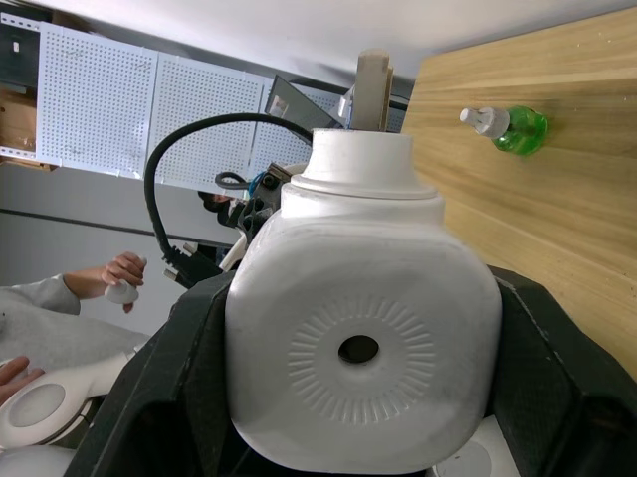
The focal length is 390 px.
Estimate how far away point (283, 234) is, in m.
0.074
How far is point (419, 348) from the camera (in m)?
0.076
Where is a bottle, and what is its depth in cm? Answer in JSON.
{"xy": [516, 129], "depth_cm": 36.4}
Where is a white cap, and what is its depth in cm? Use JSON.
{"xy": [490, 121], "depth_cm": 36.4}
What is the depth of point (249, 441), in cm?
8.1
